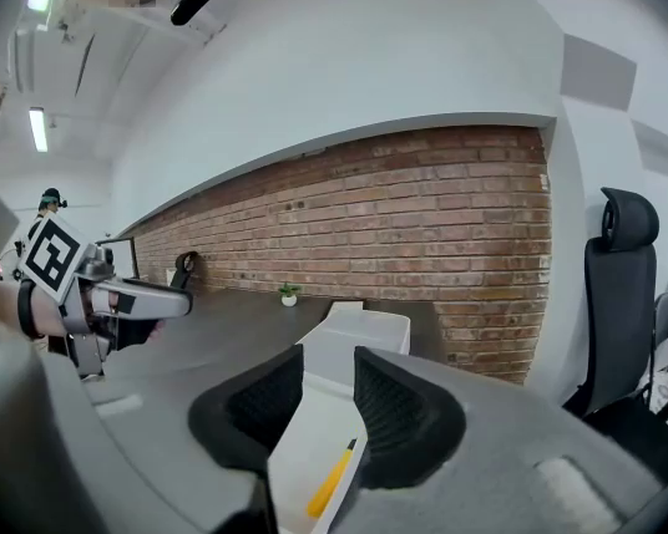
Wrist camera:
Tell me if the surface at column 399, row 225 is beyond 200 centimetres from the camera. no
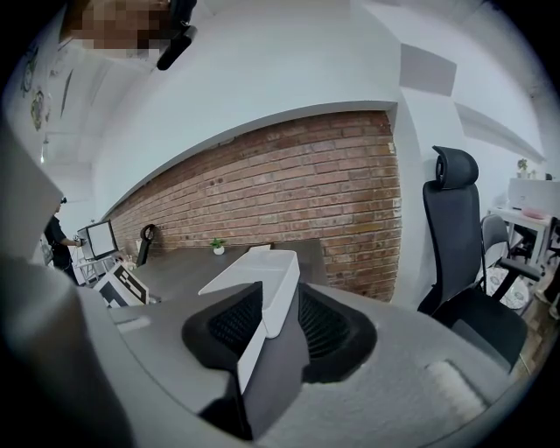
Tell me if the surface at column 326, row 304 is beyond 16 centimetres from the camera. no
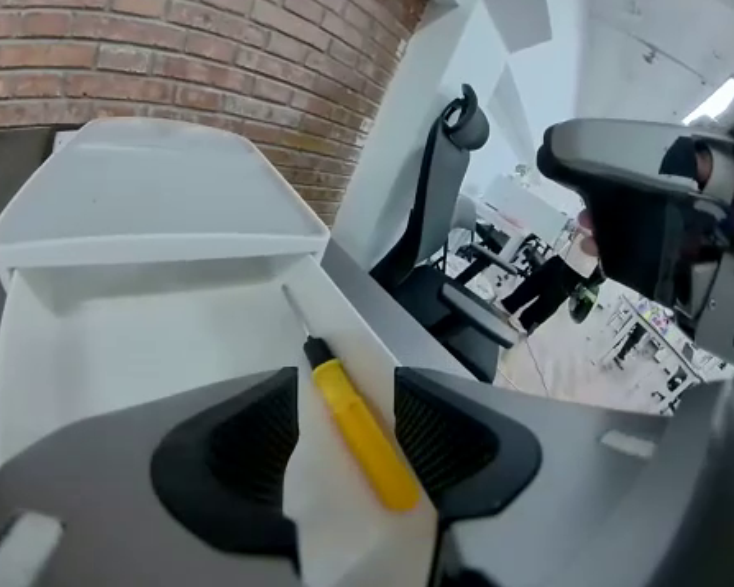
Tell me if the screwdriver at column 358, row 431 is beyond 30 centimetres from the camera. no
